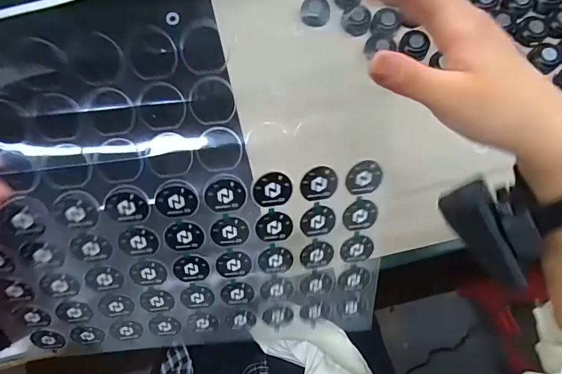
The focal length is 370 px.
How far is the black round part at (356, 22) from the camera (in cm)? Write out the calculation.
Opposite edges: (358, 5), (358, 36)
True size: about 3.3 cm
Apparent size = 36 - 5 = 31 px
Depth = focal length * true size / apparent size = 370 * 3.3 / 31 = 39.4 cm
